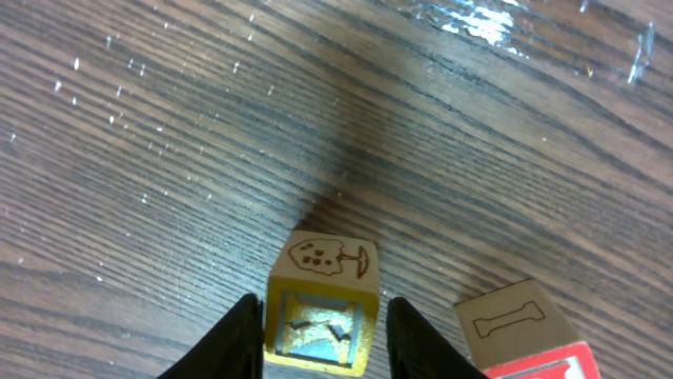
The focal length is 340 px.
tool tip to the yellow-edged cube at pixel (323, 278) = 0.013 m.
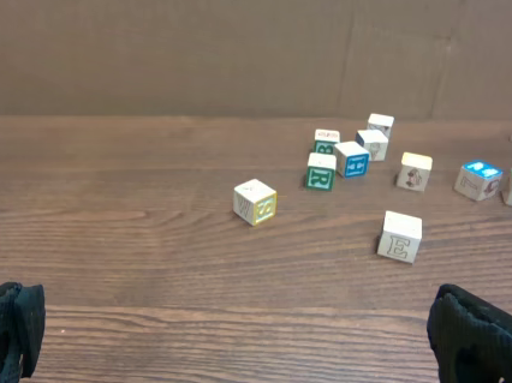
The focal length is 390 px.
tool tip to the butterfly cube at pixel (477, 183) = 0.420 m.
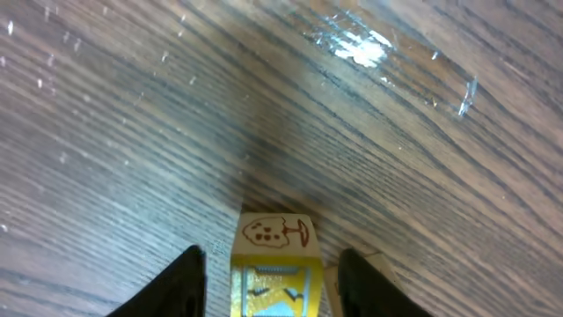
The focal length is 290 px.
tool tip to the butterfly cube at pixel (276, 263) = 0.002 m.
